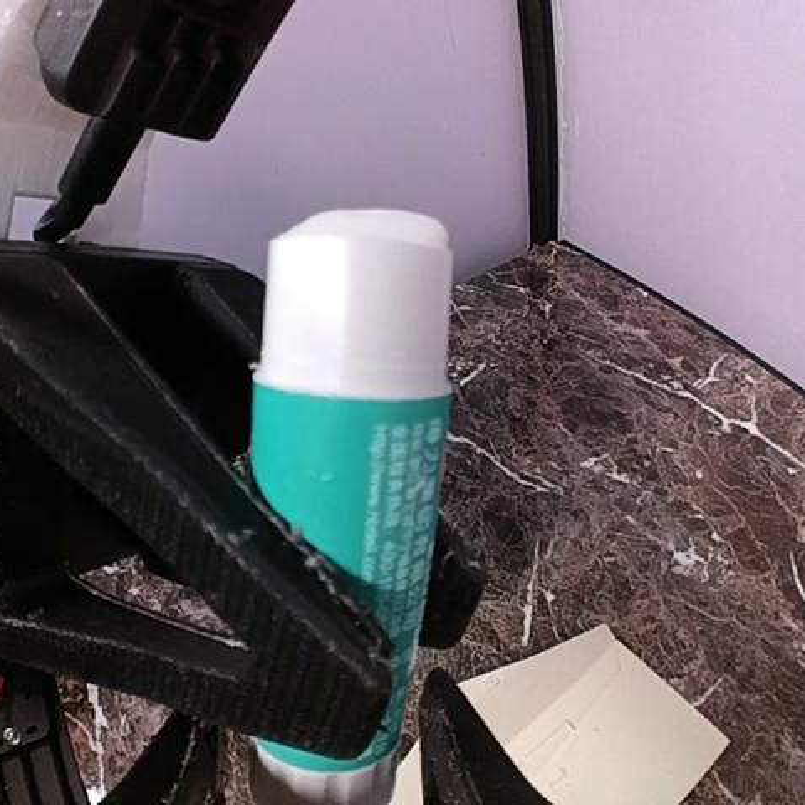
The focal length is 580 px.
[request] Give the sideways, vertical and forward/back distances from the fingertips to the green glue stick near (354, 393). Answer in cm.
[reply] Right by 0.3 cm, then up by 6.4 cm, then back by 1.0 cm
